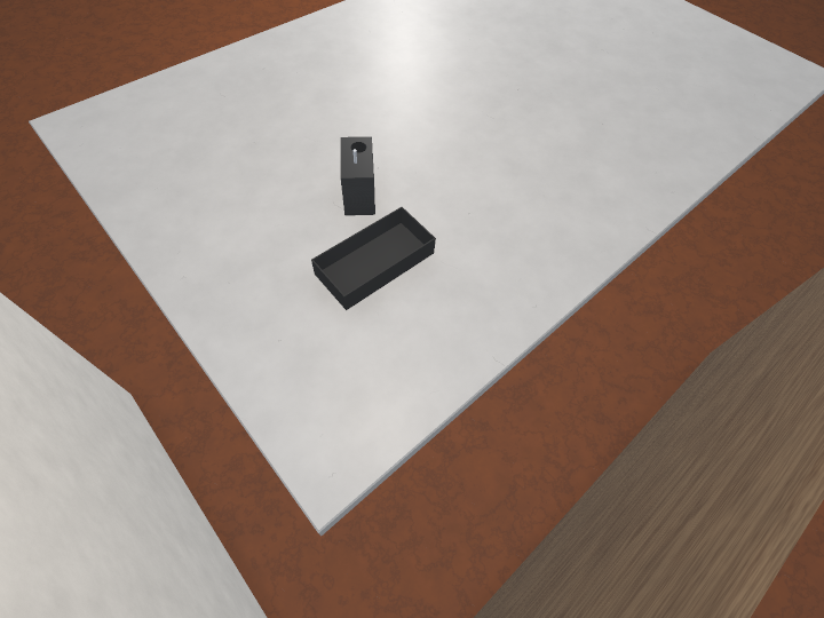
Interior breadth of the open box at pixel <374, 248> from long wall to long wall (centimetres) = 7
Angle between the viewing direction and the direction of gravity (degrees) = 31
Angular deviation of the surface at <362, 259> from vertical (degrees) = 90
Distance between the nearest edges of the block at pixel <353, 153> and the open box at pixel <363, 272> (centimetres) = 4
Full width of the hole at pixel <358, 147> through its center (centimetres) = 2
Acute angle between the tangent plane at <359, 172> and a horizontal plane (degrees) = 2
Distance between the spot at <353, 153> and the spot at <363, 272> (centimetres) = 18
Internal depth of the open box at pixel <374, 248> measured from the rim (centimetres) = 3
